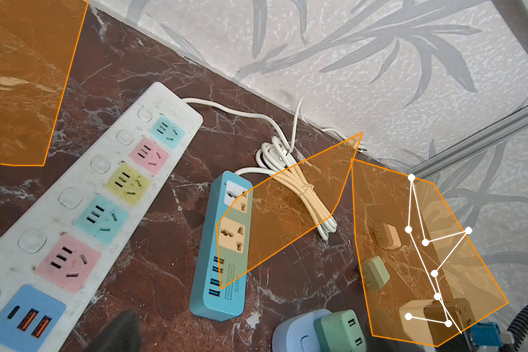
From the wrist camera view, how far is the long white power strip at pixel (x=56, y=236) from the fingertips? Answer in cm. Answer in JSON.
{"value_cm": 21.4}
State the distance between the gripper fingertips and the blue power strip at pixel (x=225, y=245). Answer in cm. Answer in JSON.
{"value_cm": 23.8}
